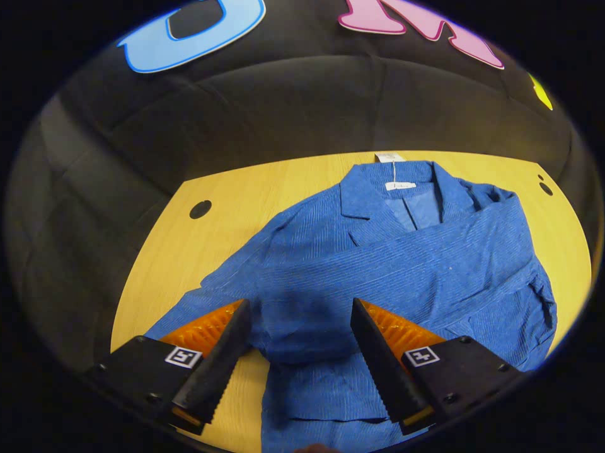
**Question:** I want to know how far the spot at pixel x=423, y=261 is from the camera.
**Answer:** It's about 20.9 cm away.

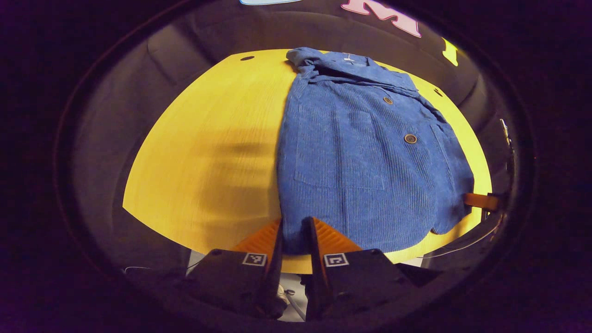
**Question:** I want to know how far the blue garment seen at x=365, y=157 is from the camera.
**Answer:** It's about 15.9 cm away.

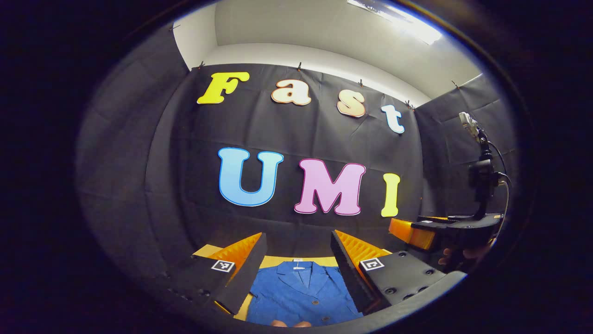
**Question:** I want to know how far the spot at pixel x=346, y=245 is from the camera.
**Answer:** It's about 11.0 cm away.

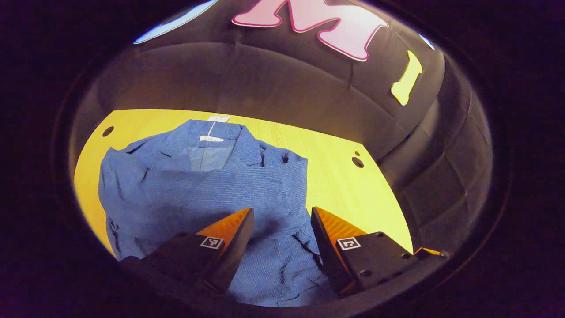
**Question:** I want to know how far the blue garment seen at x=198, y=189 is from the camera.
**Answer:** It's about 18.4 cm away.

